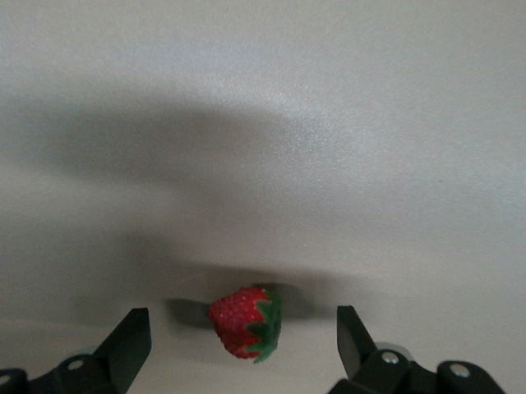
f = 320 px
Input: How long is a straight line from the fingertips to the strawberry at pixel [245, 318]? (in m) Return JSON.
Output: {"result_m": 0.023}
